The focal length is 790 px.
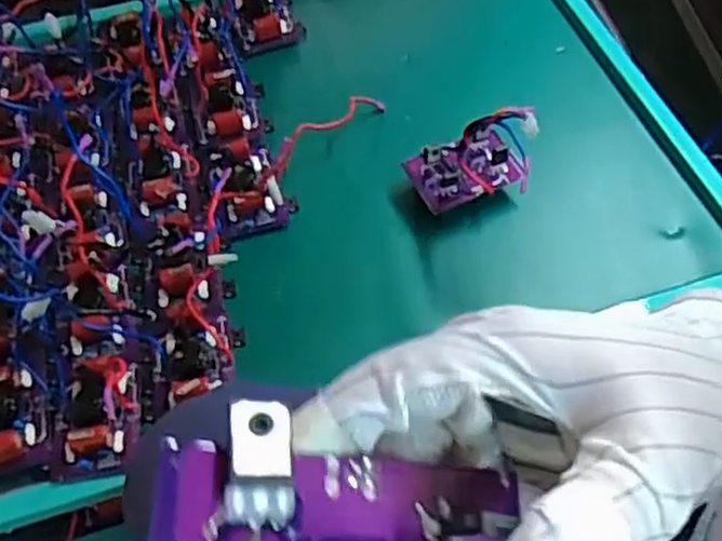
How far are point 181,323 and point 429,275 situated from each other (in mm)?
225

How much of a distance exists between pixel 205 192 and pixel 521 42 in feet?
1.226

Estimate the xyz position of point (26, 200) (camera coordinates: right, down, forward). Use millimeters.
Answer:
(-296, -62, 701)

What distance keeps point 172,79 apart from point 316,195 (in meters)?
0.204

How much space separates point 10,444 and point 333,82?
0.461m

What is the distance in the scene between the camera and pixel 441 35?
0.853 metres

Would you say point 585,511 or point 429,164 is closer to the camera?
point 585,511

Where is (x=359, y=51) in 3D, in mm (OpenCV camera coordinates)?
(-2, -235, 844)

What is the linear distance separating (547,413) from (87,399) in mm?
495

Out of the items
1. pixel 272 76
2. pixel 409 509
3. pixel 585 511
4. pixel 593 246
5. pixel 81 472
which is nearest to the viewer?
pixel 585 511

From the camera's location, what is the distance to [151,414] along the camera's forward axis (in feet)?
2.042

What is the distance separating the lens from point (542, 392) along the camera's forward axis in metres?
0.205

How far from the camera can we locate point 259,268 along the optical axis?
0.692 metres

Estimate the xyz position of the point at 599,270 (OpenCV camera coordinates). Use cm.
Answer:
(21.2, 0.0, 70.8)

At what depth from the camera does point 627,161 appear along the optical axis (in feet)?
2.409

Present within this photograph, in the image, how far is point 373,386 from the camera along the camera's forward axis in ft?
0.669

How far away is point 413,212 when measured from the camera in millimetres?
735

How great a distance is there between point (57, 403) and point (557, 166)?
18.84 inches

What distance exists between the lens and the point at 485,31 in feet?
2.818

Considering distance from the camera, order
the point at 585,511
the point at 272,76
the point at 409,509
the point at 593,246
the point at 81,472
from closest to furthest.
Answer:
the point at 585,511, the point at 409,509, the point at 81,472, the point at 593,246, the point at 272,76

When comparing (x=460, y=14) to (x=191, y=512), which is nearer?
(x=191, y=512)

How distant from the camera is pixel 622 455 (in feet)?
0.622

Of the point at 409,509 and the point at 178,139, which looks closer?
the point at 409,509
